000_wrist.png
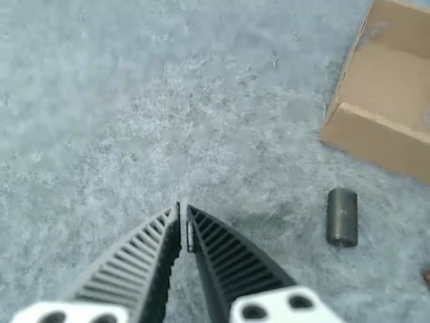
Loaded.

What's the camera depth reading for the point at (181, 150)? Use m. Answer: 0.219 m
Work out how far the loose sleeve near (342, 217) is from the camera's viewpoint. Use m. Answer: 0.188 m
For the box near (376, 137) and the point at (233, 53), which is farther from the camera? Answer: the point at (233, 53)
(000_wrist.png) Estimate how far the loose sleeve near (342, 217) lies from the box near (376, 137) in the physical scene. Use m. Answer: 0.065 m
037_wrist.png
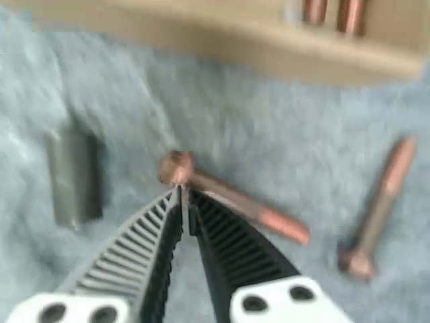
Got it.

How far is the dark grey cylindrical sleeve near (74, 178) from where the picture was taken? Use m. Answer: 0.124 m
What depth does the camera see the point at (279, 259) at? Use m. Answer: 0.091 m
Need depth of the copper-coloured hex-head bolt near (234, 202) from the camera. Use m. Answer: 0.137 m
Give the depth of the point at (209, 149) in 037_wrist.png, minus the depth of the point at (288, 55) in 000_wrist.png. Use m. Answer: -0.130 m
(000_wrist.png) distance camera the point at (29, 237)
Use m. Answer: 0.188 m
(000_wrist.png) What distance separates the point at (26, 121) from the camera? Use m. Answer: 0.234 m
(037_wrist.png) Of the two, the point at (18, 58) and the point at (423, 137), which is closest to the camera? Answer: the point at (18, 58)
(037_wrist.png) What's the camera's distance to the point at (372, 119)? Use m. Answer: 0.153 m
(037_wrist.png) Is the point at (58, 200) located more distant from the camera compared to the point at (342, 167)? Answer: no
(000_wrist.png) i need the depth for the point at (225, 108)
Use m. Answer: 0.239 m
